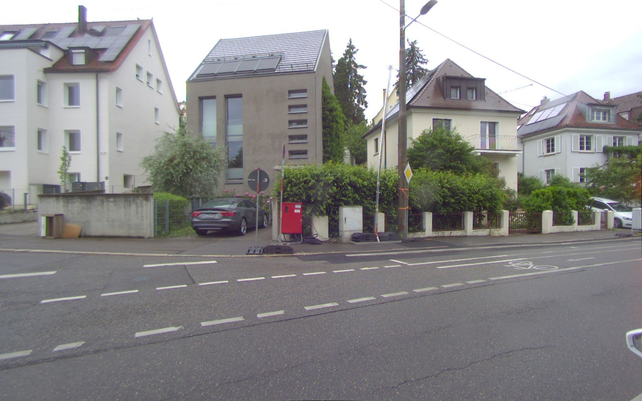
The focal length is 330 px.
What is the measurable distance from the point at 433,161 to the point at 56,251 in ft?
54.0

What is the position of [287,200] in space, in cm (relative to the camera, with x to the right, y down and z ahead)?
(-130, -7, 1176)

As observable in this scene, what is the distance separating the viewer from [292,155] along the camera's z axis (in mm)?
18478

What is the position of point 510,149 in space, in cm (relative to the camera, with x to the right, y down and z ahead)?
(1372, -378, 2411)

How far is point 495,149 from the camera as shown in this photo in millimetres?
23875

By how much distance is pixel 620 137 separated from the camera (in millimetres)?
32713

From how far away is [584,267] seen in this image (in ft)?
25.6

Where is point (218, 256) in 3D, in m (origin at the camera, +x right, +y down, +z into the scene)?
(-2.63, 1.29, 8.29)

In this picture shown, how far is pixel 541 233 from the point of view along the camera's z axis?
1609 centimetres

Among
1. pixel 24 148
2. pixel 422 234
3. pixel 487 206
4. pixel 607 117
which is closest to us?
pixel 422 234

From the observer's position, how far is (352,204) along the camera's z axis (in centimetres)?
1146

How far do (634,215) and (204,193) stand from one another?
75.5 ft

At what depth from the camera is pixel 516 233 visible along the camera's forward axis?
1576 centimetres

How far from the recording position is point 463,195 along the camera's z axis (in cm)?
1436

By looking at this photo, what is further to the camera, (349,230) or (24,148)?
(24,148)

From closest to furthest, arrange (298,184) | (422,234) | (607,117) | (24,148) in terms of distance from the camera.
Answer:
(298,184), (422,234), (24,148), (607,117)

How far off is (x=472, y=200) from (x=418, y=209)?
9.37 feet

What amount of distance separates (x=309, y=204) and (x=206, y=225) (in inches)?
148

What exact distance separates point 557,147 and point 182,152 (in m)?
33.6

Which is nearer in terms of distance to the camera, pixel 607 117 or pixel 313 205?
pixel 313 205

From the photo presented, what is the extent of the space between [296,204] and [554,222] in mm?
15485

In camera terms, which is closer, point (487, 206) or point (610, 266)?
point (610, 266)

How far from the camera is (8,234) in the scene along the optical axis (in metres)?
11.3
